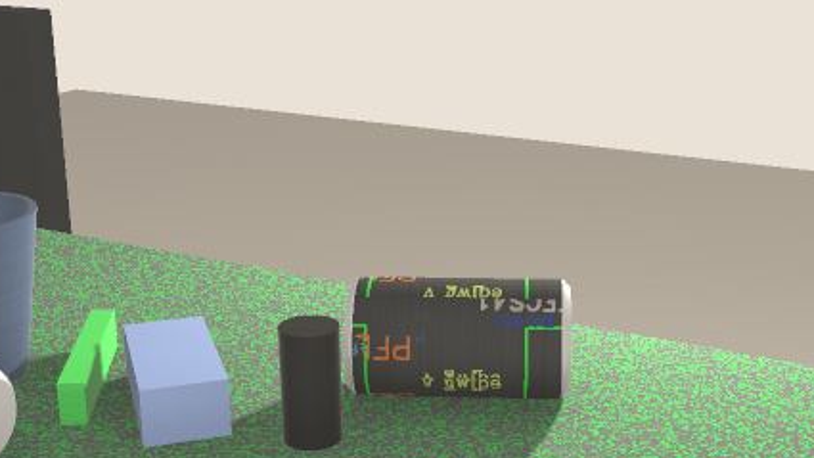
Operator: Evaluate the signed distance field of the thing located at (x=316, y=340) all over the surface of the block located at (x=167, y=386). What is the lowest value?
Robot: 2.7 cm.
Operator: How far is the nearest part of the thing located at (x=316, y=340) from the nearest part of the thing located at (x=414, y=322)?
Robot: 1.7 cm.
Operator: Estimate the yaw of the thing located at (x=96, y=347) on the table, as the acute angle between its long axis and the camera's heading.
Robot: 4 degrees.
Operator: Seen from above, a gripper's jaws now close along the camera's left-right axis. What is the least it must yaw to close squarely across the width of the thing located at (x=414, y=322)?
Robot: 85 degrees.
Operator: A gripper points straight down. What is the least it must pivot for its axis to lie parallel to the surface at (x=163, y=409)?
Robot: 0 degrees.
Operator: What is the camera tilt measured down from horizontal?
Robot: 17 degrees.
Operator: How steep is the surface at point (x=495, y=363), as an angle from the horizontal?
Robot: 87 degrees.
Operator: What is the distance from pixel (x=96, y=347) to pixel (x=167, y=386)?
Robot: 9.1 cm.
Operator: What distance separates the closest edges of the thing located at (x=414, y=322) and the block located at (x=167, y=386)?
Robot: 6.3 cm.
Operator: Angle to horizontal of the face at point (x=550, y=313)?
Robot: 44 degrees.
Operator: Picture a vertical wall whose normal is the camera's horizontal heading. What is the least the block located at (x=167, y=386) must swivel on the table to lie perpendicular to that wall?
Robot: 16 degrees.
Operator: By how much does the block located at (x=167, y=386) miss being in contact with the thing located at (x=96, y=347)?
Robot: 1.2 cm.
